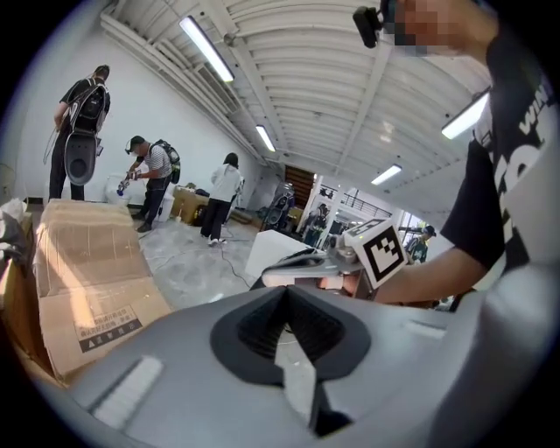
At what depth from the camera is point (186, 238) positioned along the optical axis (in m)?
1.806

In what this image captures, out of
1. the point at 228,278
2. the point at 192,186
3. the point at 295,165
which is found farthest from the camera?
the point at 295,165

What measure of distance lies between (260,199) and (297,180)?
1539 mm

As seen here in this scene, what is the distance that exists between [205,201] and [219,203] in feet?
2.487

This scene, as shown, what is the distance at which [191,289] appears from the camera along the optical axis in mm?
1000

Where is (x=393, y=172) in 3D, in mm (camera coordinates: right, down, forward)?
(2174, -998, 2041)

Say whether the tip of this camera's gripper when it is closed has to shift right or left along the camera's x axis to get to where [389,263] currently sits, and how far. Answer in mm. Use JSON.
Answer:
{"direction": "right", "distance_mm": 120}

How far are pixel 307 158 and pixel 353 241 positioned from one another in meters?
4.359

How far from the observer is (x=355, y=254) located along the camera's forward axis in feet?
0.486

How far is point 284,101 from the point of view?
184.6 cm

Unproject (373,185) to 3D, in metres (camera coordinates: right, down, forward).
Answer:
(2.798, -1.189, 3.520)

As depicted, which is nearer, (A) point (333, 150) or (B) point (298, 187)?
(A) point (333, 150)

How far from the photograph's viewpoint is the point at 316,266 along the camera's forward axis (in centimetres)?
16.8

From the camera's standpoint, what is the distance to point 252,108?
227.5 cm

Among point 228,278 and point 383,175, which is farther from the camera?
point 383,175

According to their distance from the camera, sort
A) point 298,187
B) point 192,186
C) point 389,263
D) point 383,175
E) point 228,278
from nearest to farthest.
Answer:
point 389,263 → point 228,278 → point 383,175 → point 192,186 → point 298,187

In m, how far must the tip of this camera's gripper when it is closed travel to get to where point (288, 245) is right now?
1.620

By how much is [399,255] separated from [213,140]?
155.84 inches

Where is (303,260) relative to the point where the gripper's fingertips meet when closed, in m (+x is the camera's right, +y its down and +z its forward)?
(0.027, 0.010, 0.108)

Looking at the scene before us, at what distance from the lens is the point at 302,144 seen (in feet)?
10.462

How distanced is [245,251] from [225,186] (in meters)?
1.185

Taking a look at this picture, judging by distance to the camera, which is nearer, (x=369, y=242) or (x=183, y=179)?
(x=369, y=242)

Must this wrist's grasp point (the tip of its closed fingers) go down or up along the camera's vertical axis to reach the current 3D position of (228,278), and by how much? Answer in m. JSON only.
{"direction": "down", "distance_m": 0.605}

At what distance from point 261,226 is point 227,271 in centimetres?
284.3

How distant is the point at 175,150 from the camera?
1.477 m

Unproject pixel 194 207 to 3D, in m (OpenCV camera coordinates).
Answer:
(-1.751, -0.309, 2.315)

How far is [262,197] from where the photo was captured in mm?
4773
